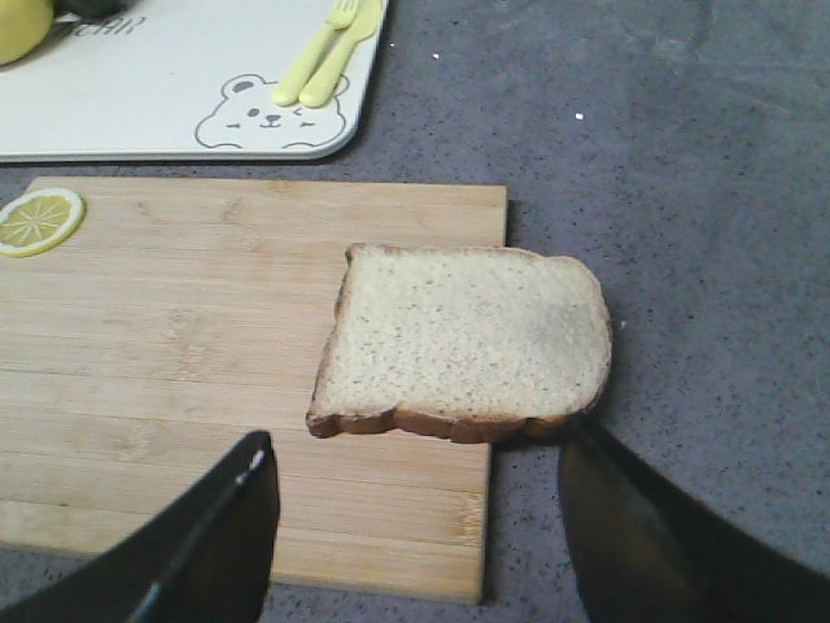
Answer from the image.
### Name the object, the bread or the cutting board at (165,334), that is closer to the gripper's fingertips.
the bread

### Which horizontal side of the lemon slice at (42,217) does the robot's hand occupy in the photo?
right

